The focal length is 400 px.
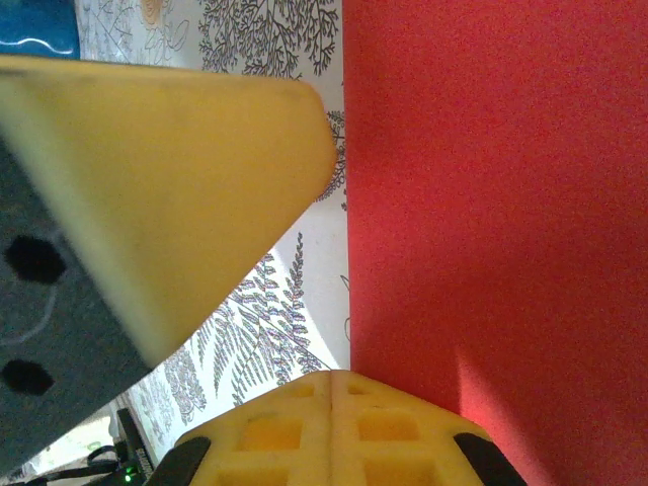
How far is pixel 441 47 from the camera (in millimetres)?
63

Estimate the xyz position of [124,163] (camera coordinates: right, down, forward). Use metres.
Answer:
(-0.021, -0.008, 0.040)

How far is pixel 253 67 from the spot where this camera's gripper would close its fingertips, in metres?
0.093

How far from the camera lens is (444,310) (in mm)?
69

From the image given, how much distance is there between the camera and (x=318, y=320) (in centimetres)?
10.6

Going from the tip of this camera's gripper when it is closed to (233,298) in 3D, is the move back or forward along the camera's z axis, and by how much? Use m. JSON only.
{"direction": "forward", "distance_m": 0.056}

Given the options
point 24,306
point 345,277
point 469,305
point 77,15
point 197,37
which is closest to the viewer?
point 24,306

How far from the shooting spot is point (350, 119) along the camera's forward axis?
0.268 feet

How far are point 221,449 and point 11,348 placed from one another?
0.105 ft

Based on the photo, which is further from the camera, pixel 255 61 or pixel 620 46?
pixel 255 61

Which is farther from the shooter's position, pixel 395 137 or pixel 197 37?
pixel 197 37

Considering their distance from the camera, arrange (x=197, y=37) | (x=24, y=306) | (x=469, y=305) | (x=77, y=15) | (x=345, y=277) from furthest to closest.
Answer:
(x=77, y=15)
(x=197, y=37)
(x=345, y=277)
(x=469, y=305)
(x=24, y=306)

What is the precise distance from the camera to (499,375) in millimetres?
63

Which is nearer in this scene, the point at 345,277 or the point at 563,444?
the point at 563,444

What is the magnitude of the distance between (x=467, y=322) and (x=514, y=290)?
1.1 cm

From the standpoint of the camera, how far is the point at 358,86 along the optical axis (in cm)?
7.9

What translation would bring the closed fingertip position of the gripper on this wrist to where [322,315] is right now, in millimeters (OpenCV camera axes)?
(-2, -17, 10)

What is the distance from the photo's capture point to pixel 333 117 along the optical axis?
0.090 meters

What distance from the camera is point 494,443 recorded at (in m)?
0.061

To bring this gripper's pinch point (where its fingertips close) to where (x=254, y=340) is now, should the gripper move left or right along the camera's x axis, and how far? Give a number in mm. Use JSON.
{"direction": "left", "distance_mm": 27}

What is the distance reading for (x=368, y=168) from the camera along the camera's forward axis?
0.080 m

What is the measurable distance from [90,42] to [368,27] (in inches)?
12.87

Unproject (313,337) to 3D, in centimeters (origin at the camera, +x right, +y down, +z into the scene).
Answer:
(-0.4, 2.6, 10.9)

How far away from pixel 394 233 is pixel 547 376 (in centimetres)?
3.5

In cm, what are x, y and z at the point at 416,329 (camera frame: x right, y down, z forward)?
(1.7, 1.7, 7.6)

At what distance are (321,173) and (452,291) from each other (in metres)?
0.030
